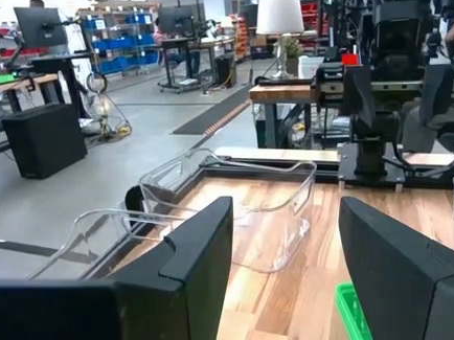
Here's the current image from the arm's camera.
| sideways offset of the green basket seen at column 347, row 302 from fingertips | 2.9 inches to the right. |
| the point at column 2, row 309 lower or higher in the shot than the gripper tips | Lower. |
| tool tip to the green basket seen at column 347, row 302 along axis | 6.4 inches. |
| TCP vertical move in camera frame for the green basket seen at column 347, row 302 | Down. |
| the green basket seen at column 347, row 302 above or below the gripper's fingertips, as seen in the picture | Below. |
